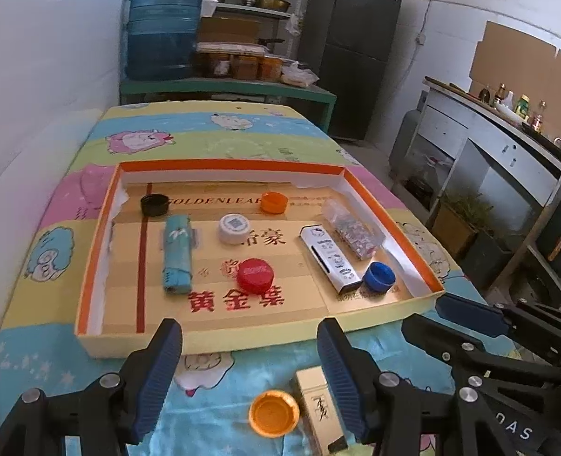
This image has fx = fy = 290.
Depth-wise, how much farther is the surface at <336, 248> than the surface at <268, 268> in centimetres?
Seen from the camera, the surface at <336, 248> lies further off than the surface at <268, 268> by about 4.0 cm.
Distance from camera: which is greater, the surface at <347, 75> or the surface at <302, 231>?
In this photo, of the surface at <347, 75> and the surface at <302, 231>, the more distant one is the surface at <347, 75>.
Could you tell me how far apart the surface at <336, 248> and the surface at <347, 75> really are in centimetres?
The estimated distance from the surface at <347, 75> to the surface at <336, 248> is 205.8 cm.
